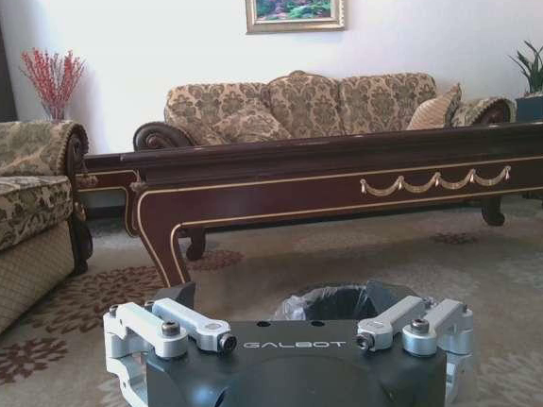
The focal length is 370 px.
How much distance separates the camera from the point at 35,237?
1226 millimetres

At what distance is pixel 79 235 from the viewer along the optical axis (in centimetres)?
157.9

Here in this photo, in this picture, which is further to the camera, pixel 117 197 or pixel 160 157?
pixel 117 197

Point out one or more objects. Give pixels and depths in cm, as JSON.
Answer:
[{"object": "bin", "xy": [337, 303], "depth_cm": 59.4}]

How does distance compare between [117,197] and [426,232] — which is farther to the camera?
[117,197]

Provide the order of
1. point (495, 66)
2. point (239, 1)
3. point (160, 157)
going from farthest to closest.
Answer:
point (495, 66), point (239, 1), point (160, 157)

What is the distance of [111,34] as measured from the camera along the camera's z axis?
2778 millimetres

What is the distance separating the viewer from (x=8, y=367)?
918mm

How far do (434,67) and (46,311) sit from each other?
3.246 m

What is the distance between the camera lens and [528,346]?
86.6 centimetres

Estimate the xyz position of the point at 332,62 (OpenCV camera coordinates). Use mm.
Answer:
(499, -1146, 3039)

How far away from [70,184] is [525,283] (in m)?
1.615

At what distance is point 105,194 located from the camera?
2.777 metres

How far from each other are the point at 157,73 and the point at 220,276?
2.027 meters

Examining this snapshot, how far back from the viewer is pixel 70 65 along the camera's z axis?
2710 millimetres

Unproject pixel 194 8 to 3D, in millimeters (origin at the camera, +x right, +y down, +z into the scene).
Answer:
(-594, -1492, 2829)

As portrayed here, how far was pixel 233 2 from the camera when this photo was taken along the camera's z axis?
9.384 feet

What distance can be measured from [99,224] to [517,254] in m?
2.558
